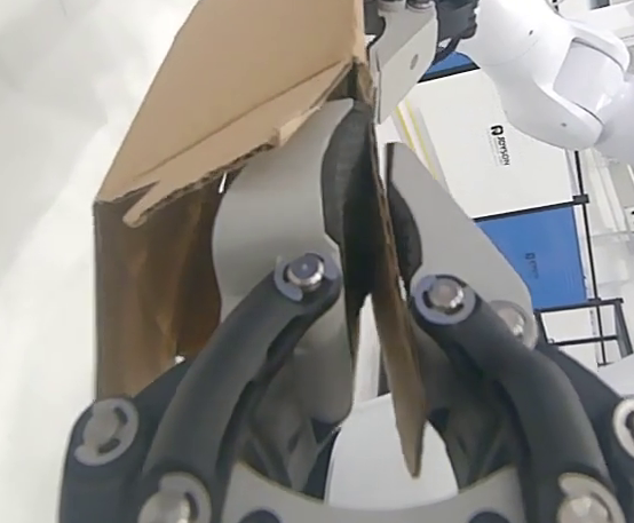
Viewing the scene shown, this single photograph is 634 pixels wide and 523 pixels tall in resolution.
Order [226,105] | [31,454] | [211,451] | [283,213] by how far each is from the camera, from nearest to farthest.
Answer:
1. [211,451]
2. [283,213]
3. [226,105]
4. [31,454]

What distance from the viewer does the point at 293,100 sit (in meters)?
0.111

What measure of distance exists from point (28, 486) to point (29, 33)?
9.43 inches

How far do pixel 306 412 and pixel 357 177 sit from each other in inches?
1.84

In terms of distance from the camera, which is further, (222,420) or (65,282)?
(65,282)

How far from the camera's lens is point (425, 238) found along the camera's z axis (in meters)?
0.100

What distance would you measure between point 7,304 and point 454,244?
0.268 metres

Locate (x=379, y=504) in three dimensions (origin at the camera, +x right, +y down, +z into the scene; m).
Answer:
(0.060, 0.225, 0.556)

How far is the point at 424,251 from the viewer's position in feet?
0.320

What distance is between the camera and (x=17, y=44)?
12.01 inches

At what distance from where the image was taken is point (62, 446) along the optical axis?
0.321 meters

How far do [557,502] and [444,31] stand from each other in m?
0.169

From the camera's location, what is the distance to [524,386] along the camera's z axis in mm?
75

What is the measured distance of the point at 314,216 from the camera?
0.330 feet

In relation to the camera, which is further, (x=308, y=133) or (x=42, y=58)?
(x=42, y=58)

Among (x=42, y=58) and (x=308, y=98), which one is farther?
(x=42, y=58)

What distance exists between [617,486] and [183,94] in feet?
0.397

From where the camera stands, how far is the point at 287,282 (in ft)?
0.301

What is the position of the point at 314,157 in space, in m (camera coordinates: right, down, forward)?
(-0.001, -0.021, 0.109)

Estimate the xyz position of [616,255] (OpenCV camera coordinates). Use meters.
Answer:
(2.846, -0.019, 5.008)

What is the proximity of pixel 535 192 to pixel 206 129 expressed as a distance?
4190 millimetres

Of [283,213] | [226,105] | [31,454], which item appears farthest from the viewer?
[31,454]

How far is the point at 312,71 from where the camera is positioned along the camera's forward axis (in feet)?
0.373
